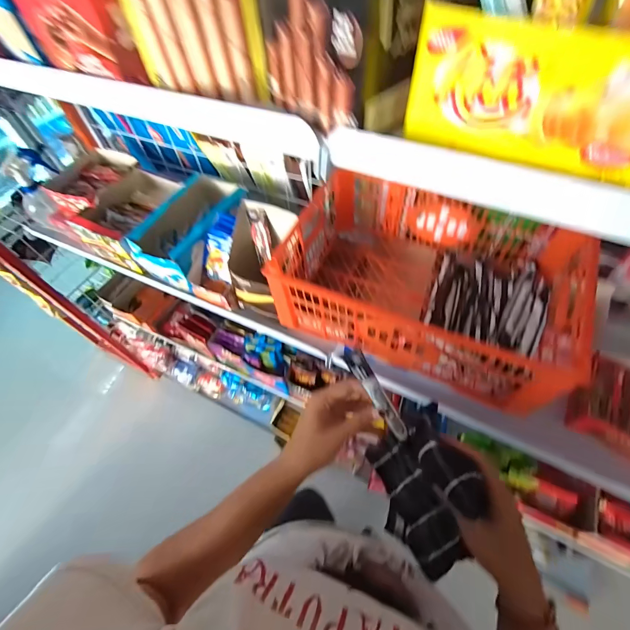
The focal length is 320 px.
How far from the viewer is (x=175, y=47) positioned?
271 mm

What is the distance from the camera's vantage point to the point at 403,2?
19.7cm

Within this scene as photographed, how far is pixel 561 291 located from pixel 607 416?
0.202 m

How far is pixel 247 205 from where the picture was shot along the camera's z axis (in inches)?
21.60

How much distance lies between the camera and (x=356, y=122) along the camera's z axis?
23.9 centimetres

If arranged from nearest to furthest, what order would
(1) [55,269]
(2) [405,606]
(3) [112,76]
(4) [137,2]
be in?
(4) [137,2]
(3) [112,76]
(2) [405,606]
(1) [55,269]

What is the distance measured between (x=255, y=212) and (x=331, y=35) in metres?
0.356

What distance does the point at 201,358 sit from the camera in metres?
1.201

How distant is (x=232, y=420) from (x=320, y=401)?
1.379 meters

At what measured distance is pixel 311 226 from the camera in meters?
0.528

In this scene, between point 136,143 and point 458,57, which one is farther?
point 136,143

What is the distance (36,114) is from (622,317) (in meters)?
2.820

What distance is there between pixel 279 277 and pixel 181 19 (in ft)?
0.915

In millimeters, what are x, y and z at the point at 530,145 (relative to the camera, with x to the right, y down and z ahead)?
(138, -109, 207)

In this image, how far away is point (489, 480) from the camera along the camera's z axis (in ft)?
1.076

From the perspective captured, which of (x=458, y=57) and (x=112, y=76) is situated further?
(x=112, y=76)

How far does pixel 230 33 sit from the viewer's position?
26.1 centimetres

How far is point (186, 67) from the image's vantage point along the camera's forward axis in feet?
0.933

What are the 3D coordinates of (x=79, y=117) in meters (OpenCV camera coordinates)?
(-0.604, -0.506, 0.829)

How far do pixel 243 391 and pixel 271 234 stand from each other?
77.6 cm

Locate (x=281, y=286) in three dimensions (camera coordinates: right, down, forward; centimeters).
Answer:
(-4.8, -4.2, 47.3)

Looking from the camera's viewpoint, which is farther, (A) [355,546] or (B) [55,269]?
(B) [55,269]

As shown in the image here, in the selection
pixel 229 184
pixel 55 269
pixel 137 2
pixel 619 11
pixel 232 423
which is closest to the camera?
pixel 619 11
